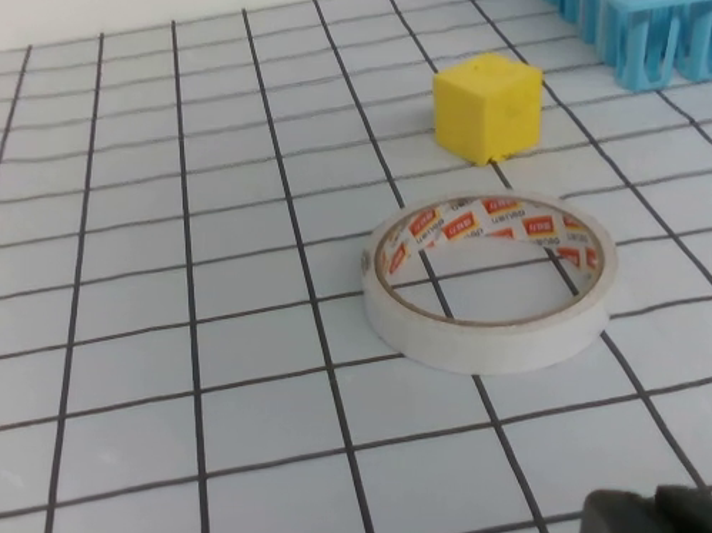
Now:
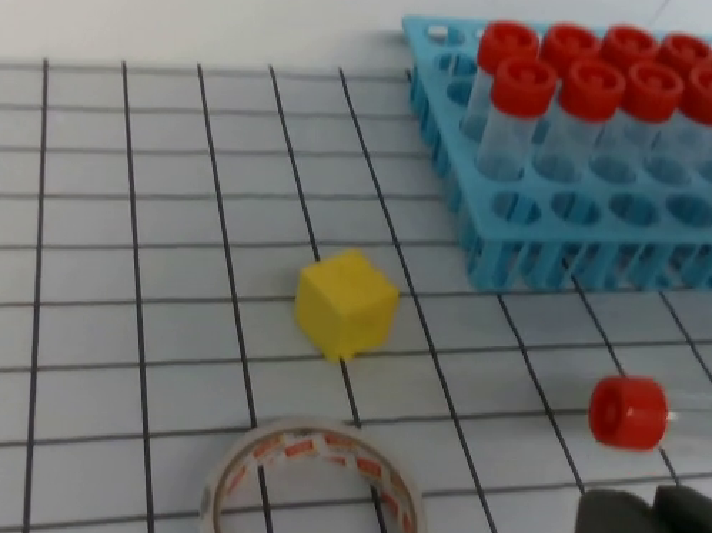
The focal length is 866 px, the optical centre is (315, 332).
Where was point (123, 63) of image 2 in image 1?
[243, 9]
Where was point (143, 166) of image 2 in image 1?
[270, 69]
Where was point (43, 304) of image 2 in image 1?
[189, 172]
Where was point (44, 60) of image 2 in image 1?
[172, 21]
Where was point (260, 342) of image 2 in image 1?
[404, 165]
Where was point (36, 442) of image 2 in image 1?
[194, 264]
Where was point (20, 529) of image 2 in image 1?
[188, 325]
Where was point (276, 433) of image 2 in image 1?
[431, 207]
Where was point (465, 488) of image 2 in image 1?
[654, 236]
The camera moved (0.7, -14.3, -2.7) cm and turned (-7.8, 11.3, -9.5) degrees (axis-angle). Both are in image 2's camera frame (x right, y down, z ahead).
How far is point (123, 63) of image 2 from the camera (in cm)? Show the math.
Match in image 1: (243, 9)
Lens distortion: small
Corrected for the turn = (243, 9) rotated by (7.8, -11.3, 9.5) degrees = (127, -170)
Parallax in y = -170 - 63 = -233 px
Pixels from centre = -170 - 332 = -502 px
Depth = (focal length * move down - pixels from centre * move ahead) / parallax = (866 * (-14.3) - (-502) * (-2.7)) / (-233) = (-12383.8 - 1355.4) / (-233) = -13739.2 / (-233) = 59.0 cm
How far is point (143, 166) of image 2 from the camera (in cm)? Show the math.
Match in image 1: (270, 69)
Lens distortion: small
Corrected for the turn = (270, 69) rotated by (7.8, -11.3, 9.5) degrees = (147, -94)
Parallax in y = -94 - 166 = -260 px
Pixels from centre = -94 - 332 = -426 px
Depth = (focal length * move down - pixels from centre * move ahead) / parallax = (866 * (-14.3) - (-426) * (-2.7)) / (-260) = (-12383.8 - 1150.2) / (-260) = -13534 / (-260) = 52.1 cm
